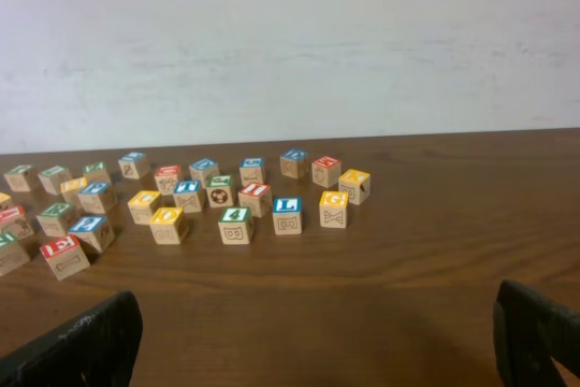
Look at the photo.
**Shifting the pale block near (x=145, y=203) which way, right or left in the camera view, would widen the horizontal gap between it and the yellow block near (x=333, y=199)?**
Left

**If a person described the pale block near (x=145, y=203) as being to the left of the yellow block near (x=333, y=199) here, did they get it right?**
Yes

